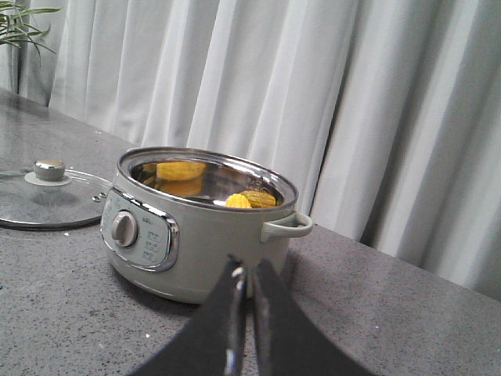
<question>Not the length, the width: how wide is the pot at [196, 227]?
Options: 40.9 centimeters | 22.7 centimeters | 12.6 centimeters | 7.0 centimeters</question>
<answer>22.7 centimeters</answer>
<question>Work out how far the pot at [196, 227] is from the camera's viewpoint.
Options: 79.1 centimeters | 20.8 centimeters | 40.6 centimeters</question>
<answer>40.6 centimeters</answer>
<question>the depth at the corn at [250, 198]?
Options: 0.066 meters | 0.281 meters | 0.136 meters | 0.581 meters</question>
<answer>0.581 meters</answer>
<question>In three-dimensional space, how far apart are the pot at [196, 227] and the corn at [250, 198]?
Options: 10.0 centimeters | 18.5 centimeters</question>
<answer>18.5 centimeters</answer>
